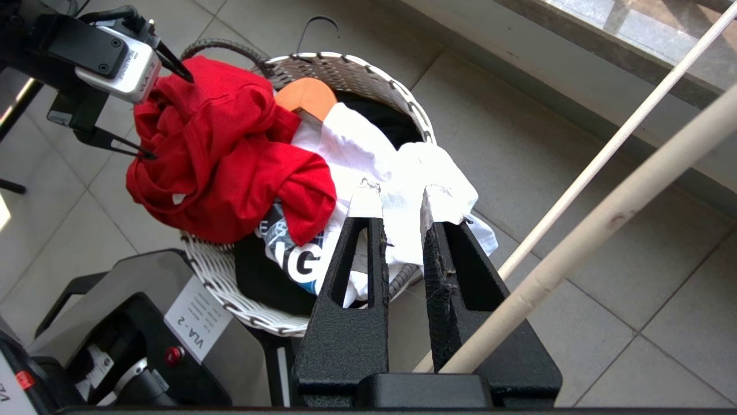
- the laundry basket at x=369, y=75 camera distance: 17.9 inches.
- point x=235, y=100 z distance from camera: 16.1 inches.
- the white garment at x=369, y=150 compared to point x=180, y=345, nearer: The white garment at x=369, y=150.
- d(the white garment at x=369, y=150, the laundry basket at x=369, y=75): 4.0 inches.
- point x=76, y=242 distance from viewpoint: 40.6 inches.
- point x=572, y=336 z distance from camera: 24.6 inches.
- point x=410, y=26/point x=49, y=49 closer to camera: Point x=49, y=49.
